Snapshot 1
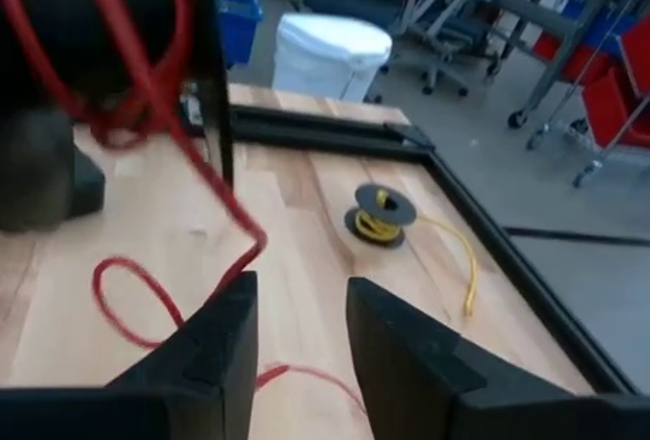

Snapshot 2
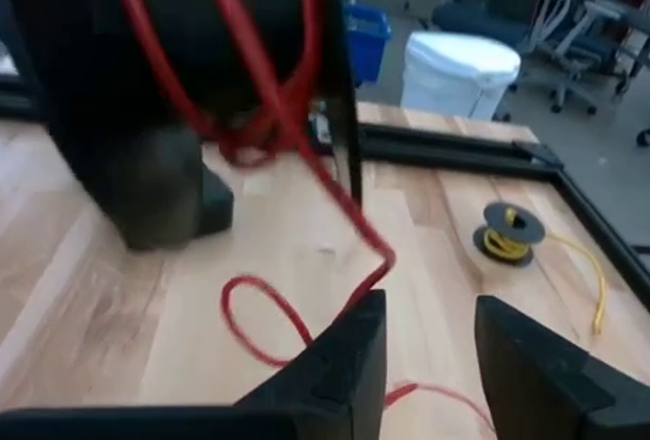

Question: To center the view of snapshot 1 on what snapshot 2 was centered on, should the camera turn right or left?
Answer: left

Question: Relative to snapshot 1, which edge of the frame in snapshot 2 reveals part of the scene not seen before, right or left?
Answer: left

